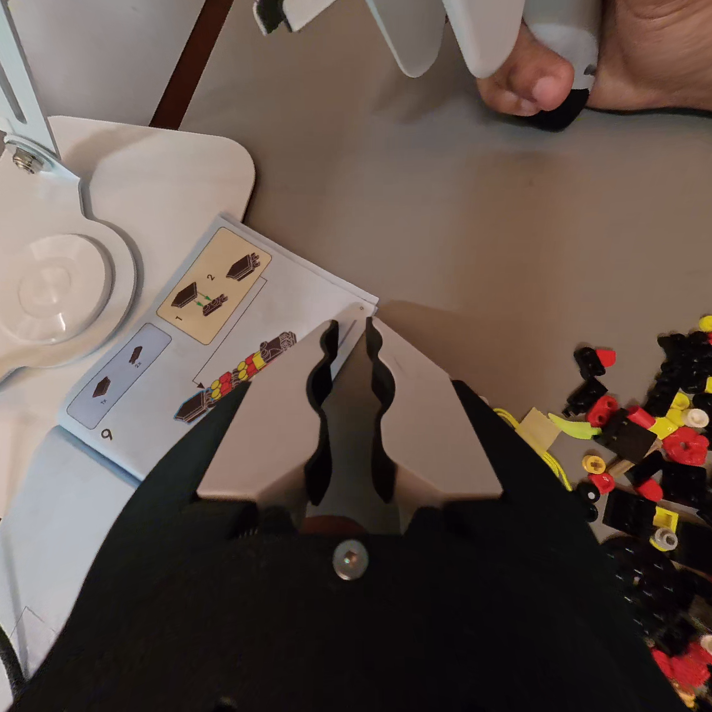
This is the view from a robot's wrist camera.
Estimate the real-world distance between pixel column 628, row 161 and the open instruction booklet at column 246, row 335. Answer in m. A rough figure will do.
0.22 metres or so.
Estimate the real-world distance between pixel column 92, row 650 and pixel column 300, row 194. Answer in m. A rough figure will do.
0.19 metres or so.
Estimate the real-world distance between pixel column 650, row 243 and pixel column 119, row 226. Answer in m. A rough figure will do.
0.29 metres or so.
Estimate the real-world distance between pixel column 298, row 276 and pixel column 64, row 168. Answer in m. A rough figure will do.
0.15 metres or so.
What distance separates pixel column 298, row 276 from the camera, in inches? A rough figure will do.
Roughly 6 inches.
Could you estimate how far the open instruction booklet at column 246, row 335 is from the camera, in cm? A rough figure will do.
Somewhere near 16 centimetres.
